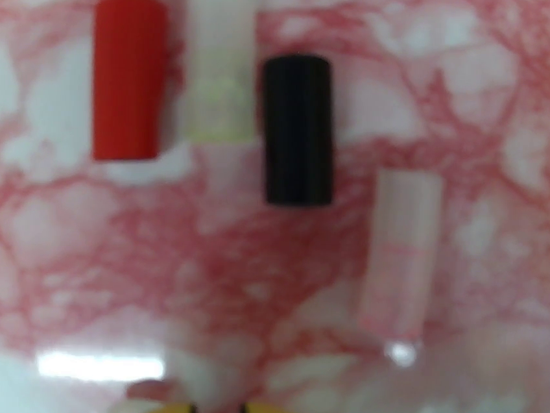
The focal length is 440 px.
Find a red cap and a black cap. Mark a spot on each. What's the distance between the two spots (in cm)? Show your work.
Red cap: pixel (131, 23), depth ≈ 8.7 cm
Black cap: pixel (295, 81), depth ≈ 8.4 cm
Offset in the image plane ≈ 3.8 cm
Depth offset = 8.7 − 8.4 = 0.3 cm
Distance = √(offset in the image plane² + depth offset²) = √(3.8² + 0.3²) = 3.8 cm
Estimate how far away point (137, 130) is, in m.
0.091
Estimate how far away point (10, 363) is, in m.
0.114
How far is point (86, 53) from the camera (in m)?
0.103
